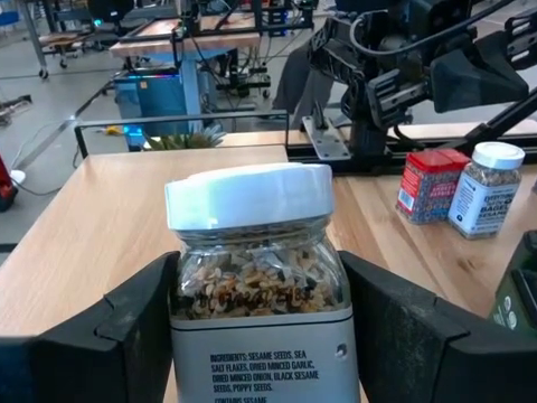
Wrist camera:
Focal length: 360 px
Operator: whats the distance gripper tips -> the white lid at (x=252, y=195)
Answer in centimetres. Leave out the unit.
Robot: 3.6
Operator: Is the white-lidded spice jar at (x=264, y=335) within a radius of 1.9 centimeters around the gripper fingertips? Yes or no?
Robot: no
